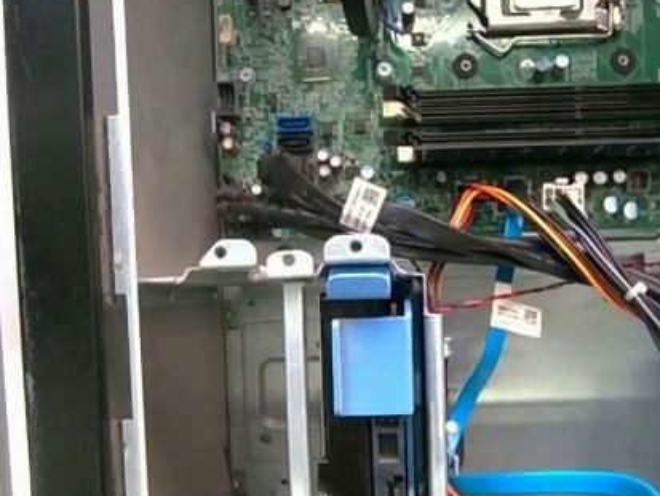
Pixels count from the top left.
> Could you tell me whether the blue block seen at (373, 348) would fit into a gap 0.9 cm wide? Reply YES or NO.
NO
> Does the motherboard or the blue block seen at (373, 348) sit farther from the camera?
My answer is the motherboard.
